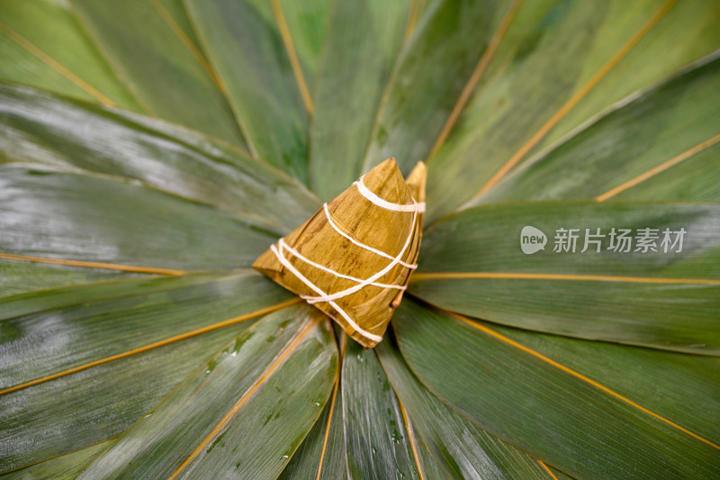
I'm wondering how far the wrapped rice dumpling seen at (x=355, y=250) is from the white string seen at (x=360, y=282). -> 0.6 in.
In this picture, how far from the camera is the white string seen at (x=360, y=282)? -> 9.7 in.
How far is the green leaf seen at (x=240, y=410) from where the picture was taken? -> 9.6 in.
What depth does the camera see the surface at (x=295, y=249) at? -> 9.9 in.
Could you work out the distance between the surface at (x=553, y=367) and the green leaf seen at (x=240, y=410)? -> 5.8 in.
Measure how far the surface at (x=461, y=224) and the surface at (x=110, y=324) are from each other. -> 7.0 in.
